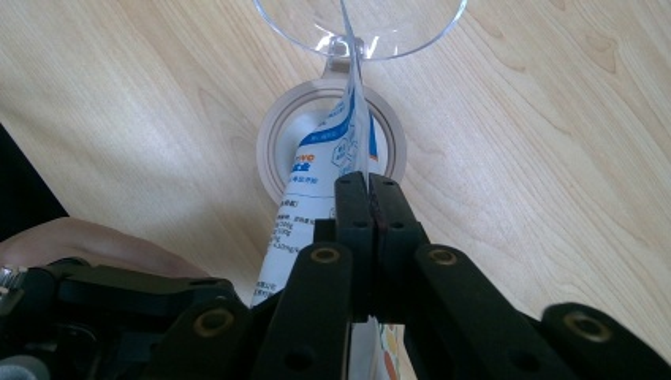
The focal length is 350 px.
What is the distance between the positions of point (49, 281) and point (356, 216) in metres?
0.078

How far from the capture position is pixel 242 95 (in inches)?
10.61

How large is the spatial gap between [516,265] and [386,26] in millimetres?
219

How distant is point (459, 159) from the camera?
0.276 m

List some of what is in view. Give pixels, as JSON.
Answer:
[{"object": "clear stemmed glass", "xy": [360, 27]}]

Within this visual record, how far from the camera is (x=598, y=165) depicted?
0.281 metres

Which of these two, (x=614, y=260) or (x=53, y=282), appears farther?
(x=614, y=260)

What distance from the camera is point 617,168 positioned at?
0.282m

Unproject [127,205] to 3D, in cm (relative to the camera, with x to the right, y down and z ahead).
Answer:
(-16.1, 1.2, 26.6)

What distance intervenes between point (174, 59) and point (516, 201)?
295mm

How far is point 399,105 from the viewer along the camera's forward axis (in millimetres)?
274

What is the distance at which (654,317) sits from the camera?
283 mm

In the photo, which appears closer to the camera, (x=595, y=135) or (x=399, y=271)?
(x=399, y=271)

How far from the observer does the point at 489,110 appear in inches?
10.92

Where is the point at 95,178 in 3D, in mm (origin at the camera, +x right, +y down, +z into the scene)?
(-186, -9, 265)

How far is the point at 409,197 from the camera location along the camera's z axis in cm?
27.5

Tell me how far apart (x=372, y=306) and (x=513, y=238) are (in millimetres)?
236
